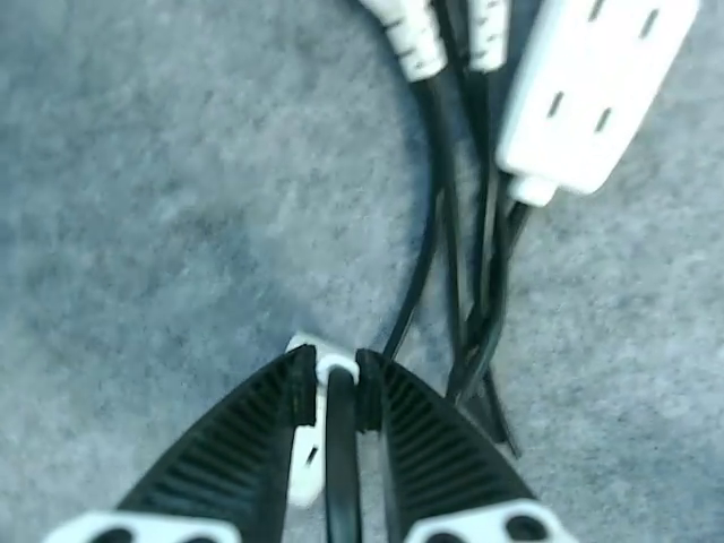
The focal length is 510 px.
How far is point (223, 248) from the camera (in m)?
0.16
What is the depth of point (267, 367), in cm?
12.1
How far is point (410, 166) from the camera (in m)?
0.15
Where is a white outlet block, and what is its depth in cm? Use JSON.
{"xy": [600, 92], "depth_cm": 11.8}
